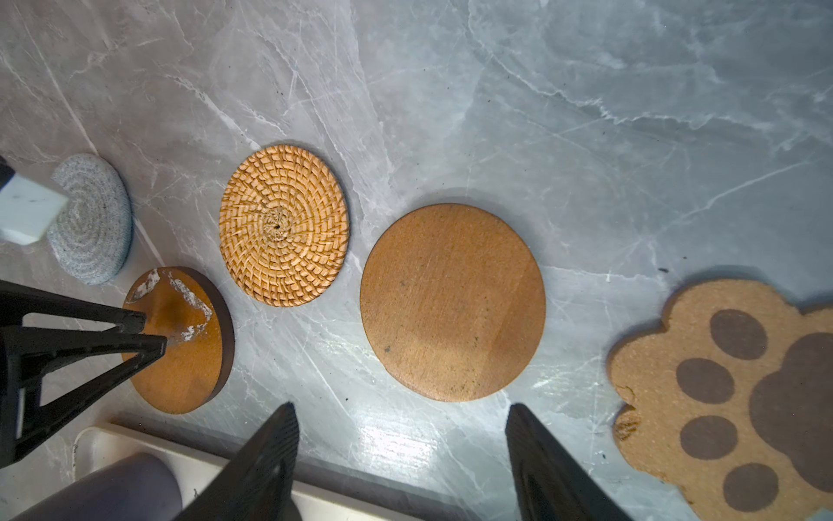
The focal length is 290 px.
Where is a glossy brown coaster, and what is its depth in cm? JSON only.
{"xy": [452, 299], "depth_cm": 17.2}
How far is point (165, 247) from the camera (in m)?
0.243
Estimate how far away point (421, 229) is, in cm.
17.5
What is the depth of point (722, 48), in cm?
14.3
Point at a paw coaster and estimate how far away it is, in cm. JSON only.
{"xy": [724, 384], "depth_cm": 14.3}
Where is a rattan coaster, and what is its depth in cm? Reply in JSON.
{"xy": [284, 225], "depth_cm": 20.7}
